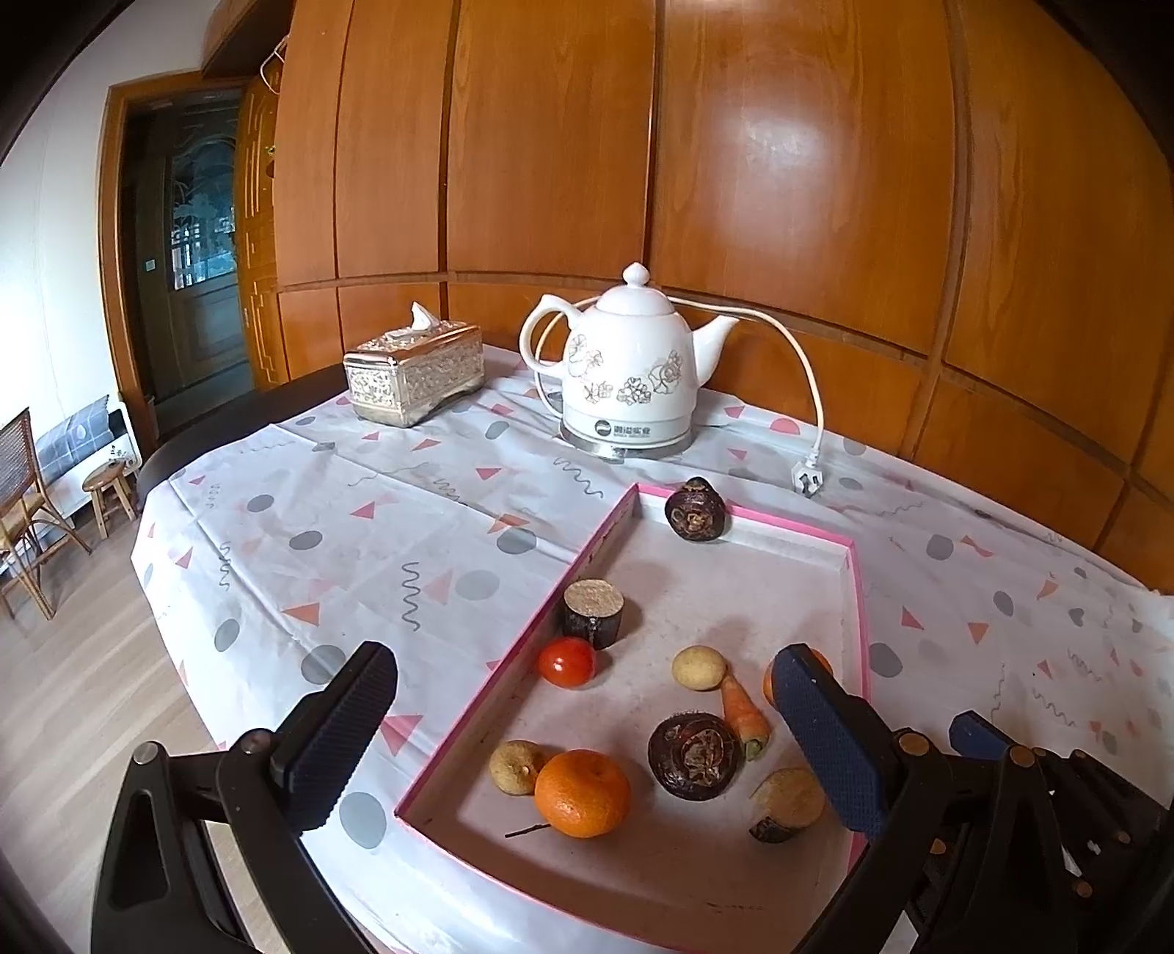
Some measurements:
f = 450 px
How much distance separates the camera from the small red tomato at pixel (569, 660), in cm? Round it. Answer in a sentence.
Seen from the camera, the small red tomato at pixel (569, 660) lies at a depth of 22 cm.
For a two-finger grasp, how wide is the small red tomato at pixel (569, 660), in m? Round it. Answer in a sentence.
To fit around the small red tomato at pixel (569, 660), the fingers should spread 0.03 m.
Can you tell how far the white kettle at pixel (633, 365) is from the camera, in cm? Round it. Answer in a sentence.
Seen from the camera, the white kettle at pixel (633, 365) lies at a depth of 41 cm.
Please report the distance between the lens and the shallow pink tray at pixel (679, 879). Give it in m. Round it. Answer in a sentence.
The estimated depth of the shallow pink tray at pixel (679, 879) from the camera is 0.14 m.
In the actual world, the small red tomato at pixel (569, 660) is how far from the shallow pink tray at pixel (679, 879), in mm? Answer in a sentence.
The distance from the small red tomato at pixel (569, 660) to the shallow pink tray at pixel (679, 879) is 123 mm.
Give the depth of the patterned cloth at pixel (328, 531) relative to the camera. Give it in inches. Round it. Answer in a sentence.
The z-distance from the camera to the patterned cloth at pixel (328, 531) is 13 in.
